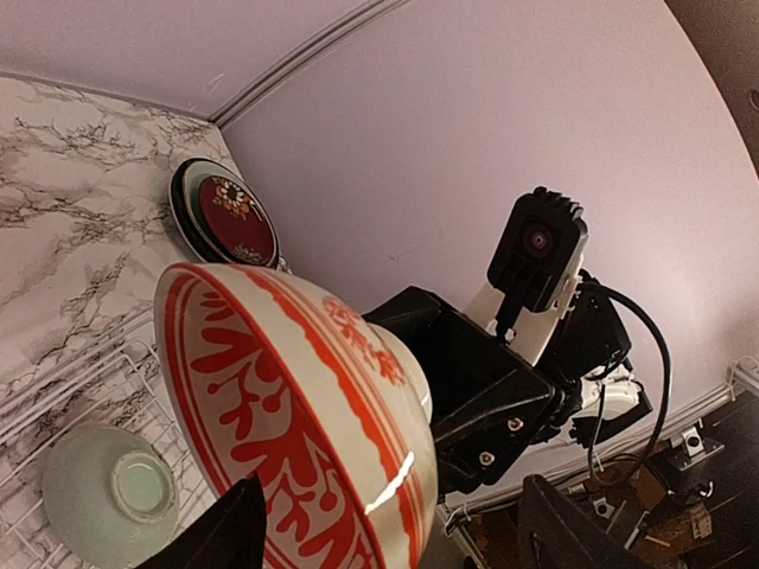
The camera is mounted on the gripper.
- the pale green bowl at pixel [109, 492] z distance from camera: 196 millimeters
- vertical aim offset for the pale green bowl, gripper frame: Down by 114 millimeters
- the pale green bowl horizontal offset from tool tip: Left by 183 millimeters
- the dish rack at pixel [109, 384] forward offset from the fingertips along the approach axis: 183 millimeters
